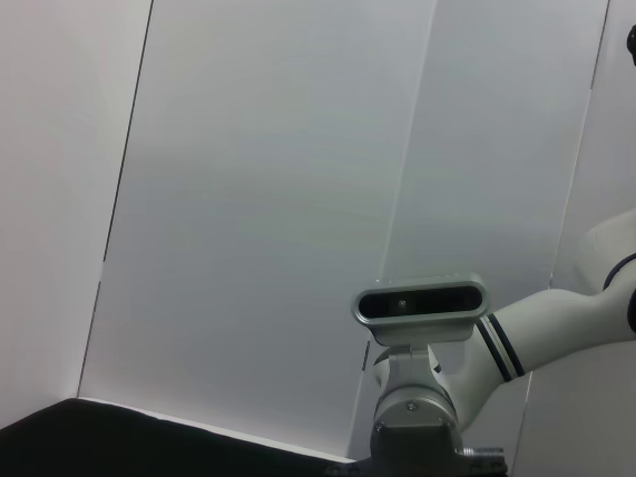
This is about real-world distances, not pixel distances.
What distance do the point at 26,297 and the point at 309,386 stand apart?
381 mm

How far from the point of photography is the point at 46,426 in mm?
801

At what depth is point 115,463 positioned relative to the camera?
0.732 metres

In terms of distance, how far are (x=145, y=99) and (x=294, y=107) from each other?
0.202 meters

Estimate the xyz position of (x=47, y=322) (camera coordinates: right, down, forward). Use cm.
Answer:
(-32.6, 10.1, 81.5)

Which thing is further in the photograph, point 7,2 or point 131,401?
point 131,401

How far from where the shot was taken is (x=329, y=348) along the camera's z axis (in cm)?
92.4

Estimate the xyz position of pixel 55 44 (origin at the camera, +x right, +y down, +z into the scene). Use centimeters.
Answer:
(-27.9, -20.7, 71.9)

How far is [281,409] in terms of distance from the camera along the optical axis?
3.036 feet

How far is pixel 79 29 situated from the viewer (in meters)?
0.761

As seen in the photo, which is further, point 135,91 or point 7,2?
point 135,91

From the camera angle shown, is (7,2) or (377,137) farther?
(377,137)

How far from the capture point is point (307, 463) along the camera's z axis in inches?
32.97

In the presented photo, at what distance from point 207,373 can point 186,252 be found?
168 millimetres

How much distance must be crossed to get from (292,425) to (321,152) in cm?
37.3

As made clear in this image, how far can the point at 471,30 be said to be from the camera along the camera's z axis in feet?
2.959

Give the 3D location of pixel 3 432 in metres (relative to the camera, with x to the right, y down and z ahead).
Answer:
(-0.348, 0.216, 0.753)

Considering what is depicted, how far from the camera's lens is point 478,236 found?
916mm

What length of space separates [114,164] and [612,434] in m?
0.769

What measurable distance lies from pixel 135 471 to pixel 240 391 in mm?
226

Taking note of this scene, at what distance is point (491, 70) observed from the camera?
2.970 feet
